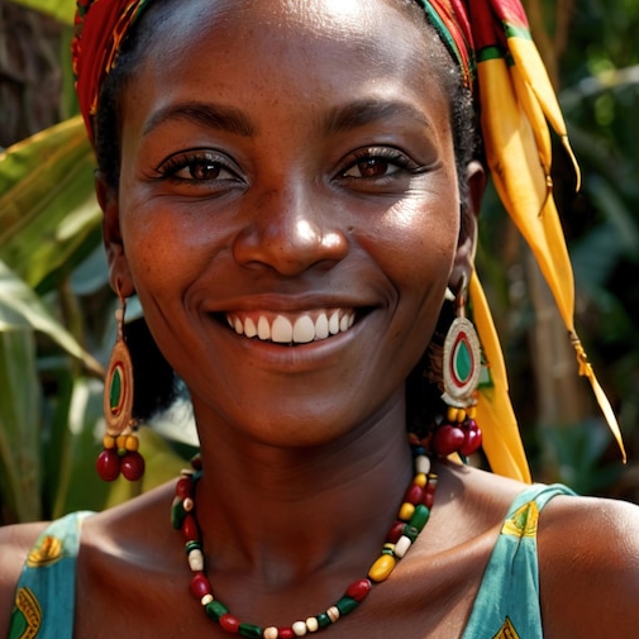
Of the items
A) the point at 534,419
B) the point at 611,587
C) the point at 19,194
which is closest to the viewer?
the point at 611,587

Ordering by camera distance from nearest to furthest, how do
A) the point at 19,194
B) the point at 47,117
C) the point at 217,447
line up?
the point at 217,447, the point at 19,194, the point at 47,117

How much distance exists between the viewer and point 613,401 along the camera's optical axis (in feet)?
20.6

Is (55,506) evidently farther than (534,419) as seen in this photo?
No

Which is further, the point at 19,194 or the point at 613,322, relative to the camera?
the point at 613,322

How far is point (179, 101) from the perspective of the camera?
1902 mm

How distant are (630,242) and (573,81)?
3.74ft

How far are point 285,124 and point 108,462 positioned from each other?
0.72m

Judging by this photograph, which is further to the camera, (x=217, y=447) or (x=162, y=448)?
(x=162, y=448)

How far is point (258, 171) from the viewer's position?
185 centimetres

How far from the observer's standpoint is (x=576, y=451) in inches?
183

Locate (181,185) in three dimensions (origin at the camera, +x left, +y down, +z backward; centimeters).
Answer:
(21, -20, -193)

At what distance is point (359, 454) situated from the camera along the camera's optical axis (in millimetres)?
2060

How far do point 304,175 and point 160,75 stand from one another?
11.7 inches

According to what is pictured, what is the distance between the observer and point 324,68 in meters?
1.83

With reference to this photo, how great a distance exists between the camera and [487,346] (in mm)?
2250

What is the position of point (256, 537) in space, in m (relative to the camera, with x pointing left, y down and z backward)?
(0.10, 0.36, -2.13)

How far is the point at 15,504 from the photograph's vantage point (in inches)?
116

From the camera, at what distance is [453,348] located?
206 centimetres

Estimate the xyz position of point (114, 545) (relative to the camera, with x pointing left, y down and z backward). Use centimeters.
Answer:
(36, 40, -225)

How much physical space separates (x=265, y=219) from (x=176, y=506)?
661 millimetres

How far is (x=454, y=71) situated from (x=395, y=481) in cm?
67

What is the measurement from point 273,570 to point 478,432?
0.41 m
